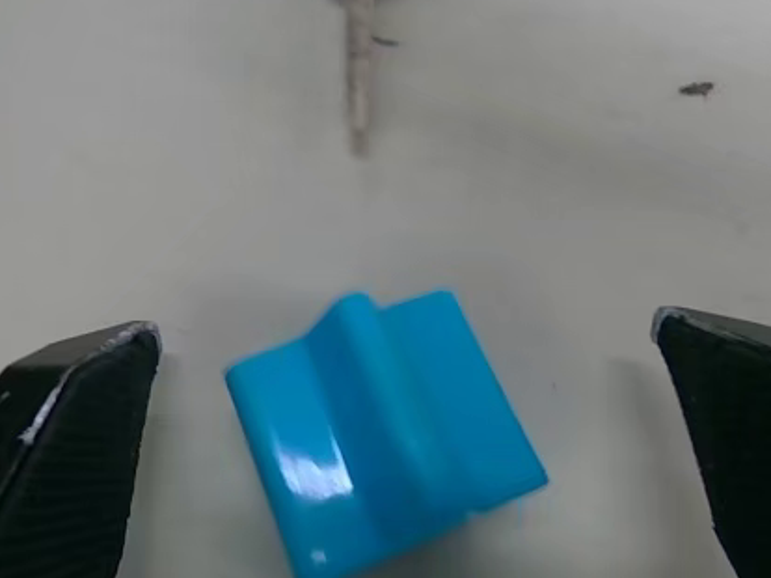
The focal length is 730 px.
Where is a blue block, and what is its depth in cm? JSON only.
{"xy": [382, 429], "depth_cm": 9.2}
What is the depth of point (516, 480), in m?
0.094
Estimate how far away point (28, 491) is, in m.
0.063
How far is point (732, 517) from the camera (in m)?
0.083
